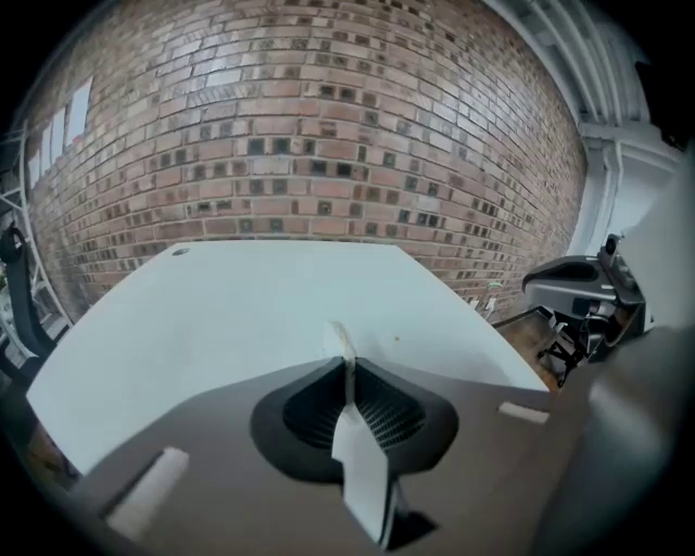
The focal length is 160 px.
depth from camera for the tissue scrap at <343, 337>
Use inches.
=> Roughly 4.9 in.
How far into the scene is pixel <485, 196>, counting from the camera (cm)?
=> Close to 56.7 cm.
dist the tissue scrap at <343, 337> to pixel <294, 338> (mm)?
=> I'd say 94 mm.
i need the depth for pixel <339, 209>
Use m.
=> Somewhere near 0.503 m.
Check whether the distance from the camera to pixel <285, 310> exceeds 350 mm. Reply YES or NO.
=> NO
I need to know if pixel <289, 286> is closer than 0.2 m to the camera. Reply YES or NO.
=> NO
